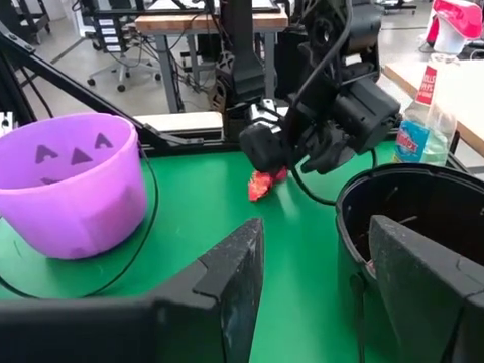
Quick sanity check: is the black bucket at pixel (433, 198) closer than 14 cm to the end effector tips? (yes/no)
no
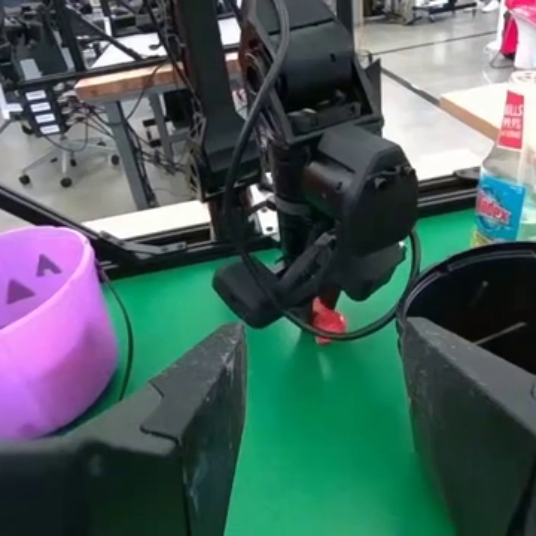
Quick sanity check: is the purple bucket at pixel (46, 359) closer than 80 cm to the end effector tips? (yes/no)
yes
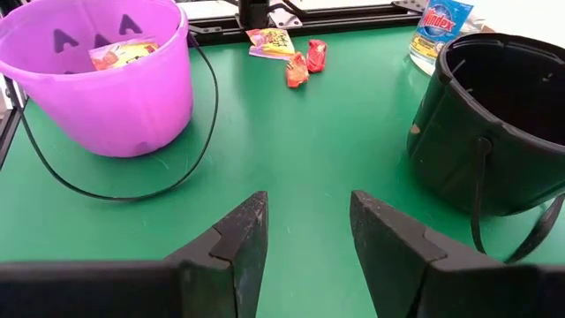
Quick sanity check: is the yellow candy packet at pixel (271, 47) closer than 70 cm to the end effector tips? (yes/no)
yes
